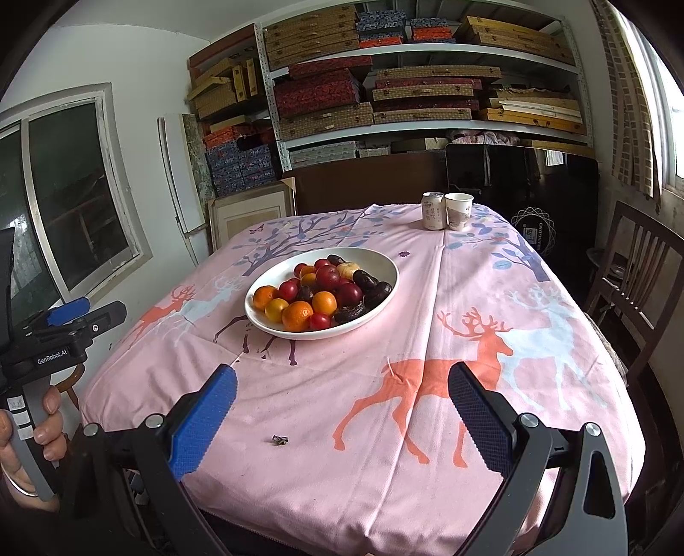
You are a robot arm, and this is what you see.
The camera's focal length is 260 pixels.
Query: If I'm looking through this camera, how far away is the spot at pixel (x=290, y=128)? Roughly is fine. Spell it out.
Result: Fifty inches.
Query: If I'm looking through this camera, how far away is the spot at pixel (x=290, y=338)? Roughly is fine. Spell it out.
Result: Fourteen inches.
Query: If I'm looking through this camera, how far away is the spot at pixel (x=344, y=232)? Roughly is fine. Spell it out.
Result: Twenty-eight inches.
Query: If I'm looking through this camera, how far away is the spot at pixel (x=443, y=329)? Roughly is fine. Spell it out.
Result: Thirteen inches.
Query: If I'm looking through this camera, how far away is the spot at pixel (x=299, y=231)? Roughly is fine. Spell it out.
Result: Thirty-one inches.
